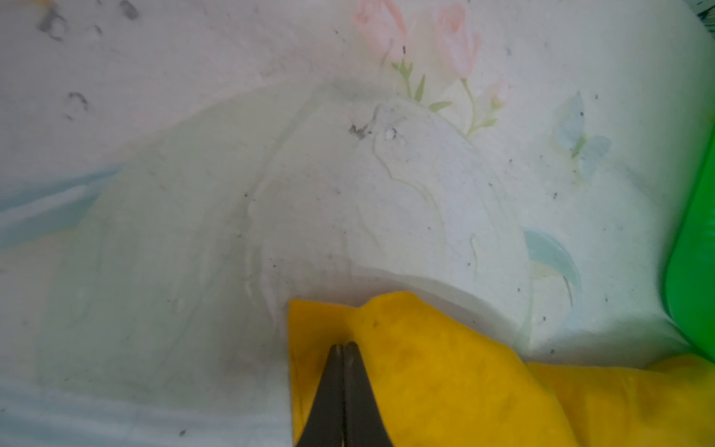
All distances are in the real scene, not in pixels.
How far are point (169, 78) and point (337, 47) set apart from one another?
5.9 cm

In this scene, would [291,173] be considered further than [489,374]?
No

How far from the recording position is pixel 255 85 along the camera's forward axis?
0.088 m

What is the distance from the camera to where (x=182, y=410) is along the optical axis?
8.7cm

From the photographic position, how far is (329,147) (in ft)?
0.325

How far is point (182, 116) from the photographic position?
81mm

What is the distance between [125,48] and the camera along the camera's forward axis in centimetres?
7.4

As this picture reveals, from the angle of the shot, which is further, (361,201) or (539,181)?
(539,181)

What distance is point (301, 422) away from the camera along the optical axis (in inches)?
3.90

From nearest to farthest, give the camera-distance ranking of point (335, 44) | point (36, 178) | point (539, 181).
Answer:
point (36, 178) → point (335, 44) → point (539, 181)

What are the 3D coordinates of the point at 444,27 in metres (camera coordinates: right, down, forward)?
(0.038, -0.082, 0.114)

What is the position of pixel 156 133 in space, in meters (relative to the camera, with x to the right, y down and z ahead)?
(-0.064, -0.027, 0.079)

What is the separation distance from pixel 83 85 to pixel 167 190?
36mm

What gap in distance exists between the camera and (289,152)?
0.094 metres

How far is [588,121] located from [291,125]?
167 mm

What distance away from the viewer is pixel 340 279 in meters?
0.104

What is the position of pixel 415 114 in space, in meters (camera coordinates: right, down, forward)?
(0.025, -0.044, 0.112)

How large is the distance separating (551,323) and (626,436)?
51 millimetres

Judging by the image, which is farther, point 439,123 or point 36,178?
point 439,123

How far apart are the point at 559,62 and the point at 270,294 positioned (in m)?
0.180

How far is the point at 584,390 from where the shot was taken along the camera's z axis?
0.440 feet

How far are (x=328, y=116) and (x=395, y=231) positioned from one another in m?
0.051

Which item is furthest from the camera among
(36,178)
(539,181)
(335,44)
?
(539,181)
